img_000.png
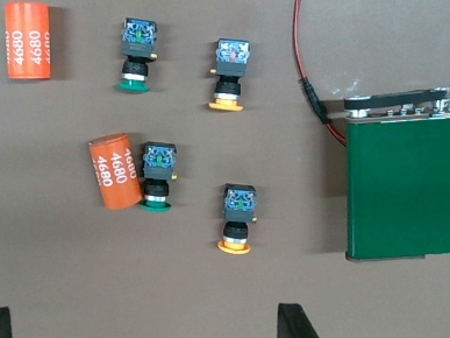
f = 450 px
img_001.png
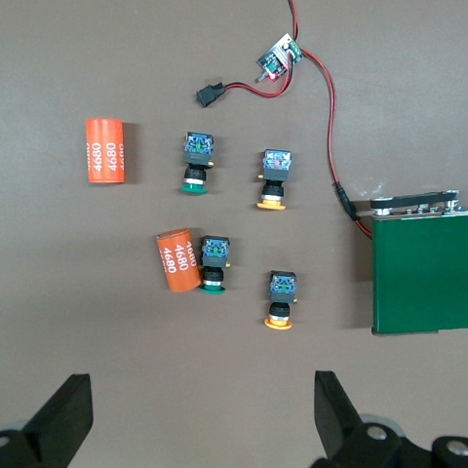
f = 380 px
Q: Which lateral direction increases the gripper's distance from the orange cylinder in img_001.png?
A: Right
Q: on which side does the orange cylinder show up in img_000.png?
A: Left
